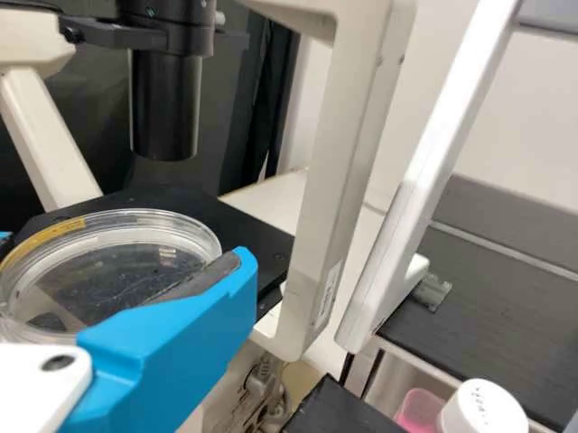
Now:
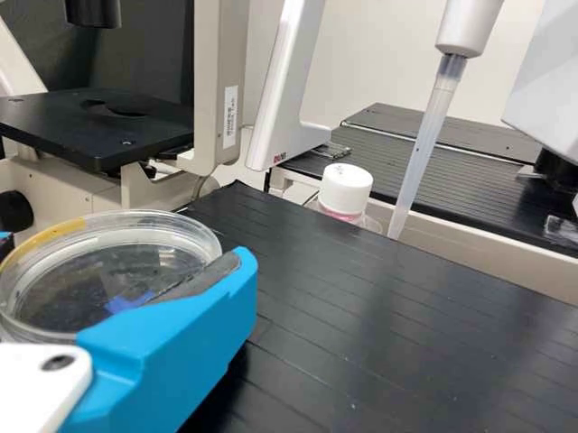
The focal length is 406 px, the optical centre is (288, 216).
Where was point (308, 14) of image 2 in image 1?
[441, 171]
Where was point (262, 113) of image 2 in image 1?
[368, 288]
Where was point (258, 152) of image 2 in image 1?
[356, 331]
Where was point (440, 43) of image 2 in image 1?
out of view
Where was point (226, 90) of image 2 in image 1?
[329, 268]
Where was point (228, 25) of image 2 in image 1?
[347, 201]
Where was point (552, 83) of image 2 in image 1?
out of view
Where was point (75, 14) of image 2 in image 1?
[148, 143]
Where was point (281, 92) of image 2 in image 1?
[396, 266]
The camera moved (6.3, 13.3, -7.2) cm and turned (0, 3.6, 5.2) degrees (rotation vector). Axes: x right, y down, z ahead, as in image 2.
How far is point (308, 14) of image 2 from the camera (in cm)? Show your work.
Match in image 1: (441, 171)
Lens distortion: small
With the camera's turn undone = (441, 171) rotated by (0, -3.6, -5.2) degrees = (408, 160)
Disparity in y = 160 - 14 = 146 px
Pixels from centre = 160 - 216 = -56 px
Depth = (focal length * move down - pixels from centre * move ahead) / disparity = (406 * 13.3 - (-56) * (-7.2)) / 146 = (5399.8 - 403.2) / 146 = 4996.6 / 146 = 34.2 cm
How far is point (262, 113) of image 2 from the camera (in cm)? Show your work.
Match in image 1: (368, 288)
Lens distortion: small
With the camera's turn undone = (368, 288) rotated by (0, -3.6, -5.2) degrees = (348, 281)
Disparity in y = 281 - 113 = 168 px
Pixels from centre = 281 - 216 = 65 px
Depth = (focal length * move down - pixels from centre * move ahead) / disparity = (406 * 13.3 - 65 * (-7.2)) / 168 = (5399.8 - (-468)) / 168 = 5867.8 / 168 = 34.9 cm
